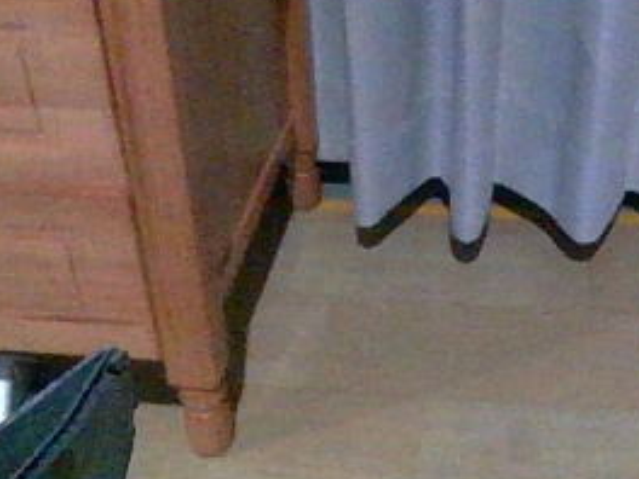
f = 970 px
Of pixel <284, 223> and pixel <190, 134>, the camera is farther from pixel <284, 223>.
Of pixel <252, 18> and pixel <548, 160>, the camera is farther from pixel <548, 160>.
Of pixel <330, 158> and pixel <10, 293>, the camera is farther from pixel <330, 158>.
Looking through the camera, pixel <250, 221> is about 790 mm away.
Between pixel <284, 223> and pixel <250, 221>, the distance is 259 mm.
